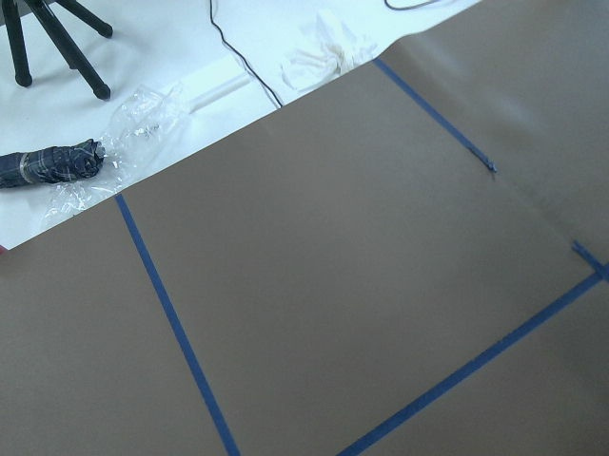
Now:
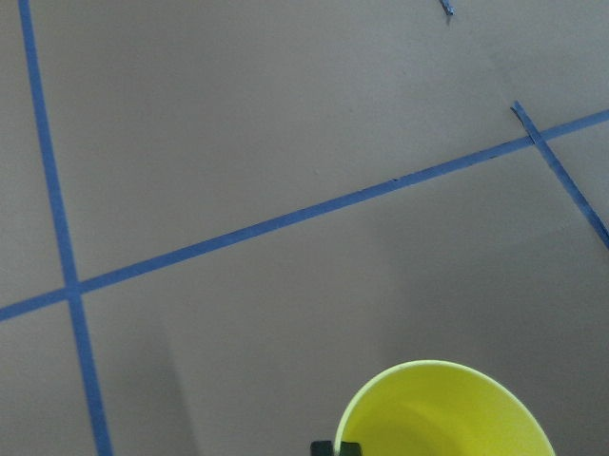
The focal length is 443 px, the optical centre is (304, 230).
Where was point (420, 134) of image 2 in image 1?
[504, 292]
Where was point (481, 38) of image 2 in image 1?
[524, 188]
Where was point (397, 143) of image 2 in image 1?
[488, 306]
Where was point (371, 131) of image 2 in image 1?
[463, 299]
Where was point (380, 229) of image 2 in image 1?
[502, 393]
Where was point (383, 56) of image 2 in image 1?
[449, 224]
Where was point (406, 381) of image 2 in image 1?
out of view
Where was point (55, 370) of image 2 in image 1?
out of view
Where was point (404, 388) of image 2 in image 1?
out of view
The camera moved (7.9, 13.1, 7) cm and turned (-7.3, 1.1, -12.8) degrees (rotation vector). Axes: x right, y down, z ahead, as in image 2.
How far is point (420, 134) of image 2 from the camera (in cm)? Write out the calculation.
Match in image 1: (504, 292)
Lens distortion: small
With the camera's turn undone = (504, 292) rotated by (7.3, -1.1, 12.8) degrees = (479, 276)
Disparity in y = 276 - 134 = 142 px
Pixels from centre = 276 - 230 = 46 px
Depth = (focal length · move down - pixels from centre · move ahead) / disparity = (443 · 13.1 - 46 · 7) / 142 = (5803.3 - 322) / 142 = 5481.3 / 142 = 38.6 cm
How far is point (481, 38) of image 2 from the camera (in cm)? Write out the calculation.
Match in image 1: (524, 188)
Lens distortion: small
With the camera's turn undone = (524, 188) rotated by (7.3, -1.1, 12.8) degrees = (526, 181)
Disparity in y = 181 - 38 = 143 px
Pixels from centre = 181 - 230 = -49 px
Depth = (focal length · move down - pixels from centre · move ahead) / disparity = (443 · 13.1 - (-49) · 7) / 143 = (5803.3 - (-343)) / 143 = 6146.3 / 143 = 43.0 cm
